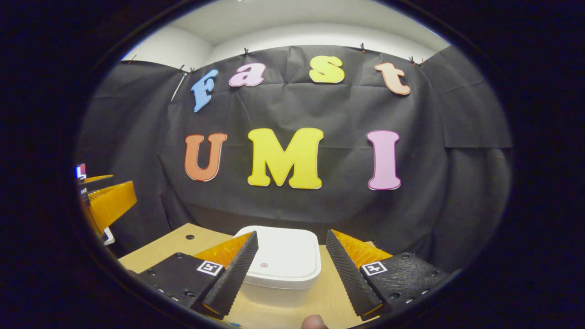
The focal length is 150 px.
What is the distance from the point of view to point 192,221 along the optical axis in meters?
0.720

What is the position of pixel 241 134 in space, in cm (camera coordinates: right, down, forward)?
(-25.7, -20.0, 67.5)

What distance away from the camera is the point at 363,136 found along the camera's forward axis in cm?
59.0

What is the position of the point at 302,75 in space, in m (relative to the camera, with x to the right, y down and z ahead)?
(0.049, -0.593, 0.652)

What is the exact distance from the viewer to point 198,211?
2.290 feet

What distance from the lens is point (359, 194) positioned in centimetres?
58.7

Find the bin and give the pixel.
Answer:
(283,256)

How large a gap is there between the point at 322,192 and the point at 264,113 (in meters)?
0.511

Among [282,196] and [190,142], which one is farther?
[190,142]

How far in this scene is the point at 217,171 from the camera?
2.229ft

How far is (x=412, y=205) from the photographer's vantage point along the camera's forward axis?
0.529 metres

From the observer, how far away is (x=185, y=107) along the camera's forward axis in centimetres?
76.0

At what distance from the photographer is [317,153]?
62.4cm

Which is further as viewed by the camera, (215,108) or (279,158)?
(215,108)

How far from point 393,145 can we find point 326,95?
42.1 cm

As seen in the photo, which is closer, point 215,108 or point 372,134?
point 372,134

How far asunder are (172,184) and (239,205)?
1.864 feet

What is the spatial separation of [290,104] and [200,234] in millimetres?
935
